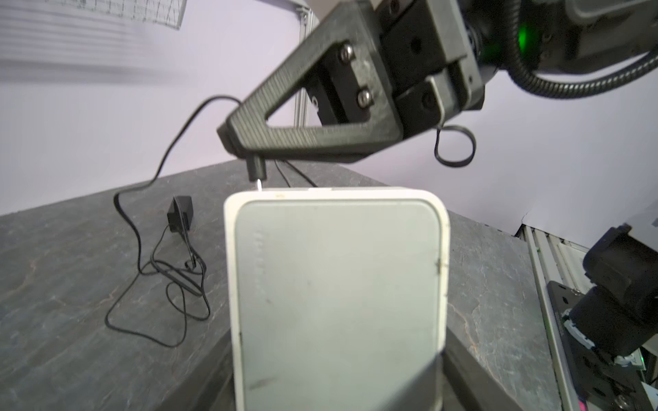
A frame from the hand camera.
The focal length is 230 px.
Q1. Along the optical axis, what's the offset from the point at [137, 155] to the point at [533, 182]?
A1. 0.092 m.

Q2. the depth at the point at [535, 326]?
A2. 0.323 m.

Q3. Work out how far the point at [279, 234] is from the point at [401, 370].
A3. 0.056 m.

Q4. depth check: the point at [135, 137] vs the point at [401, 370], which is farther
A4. The point at [135, 137].

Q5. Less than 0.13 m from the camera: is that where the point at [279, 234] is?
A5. Yes.

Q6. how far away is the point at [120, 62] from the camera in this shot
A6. 0.413 m.

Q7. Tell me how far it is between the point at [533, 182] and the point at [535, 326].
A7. 0.375 m.

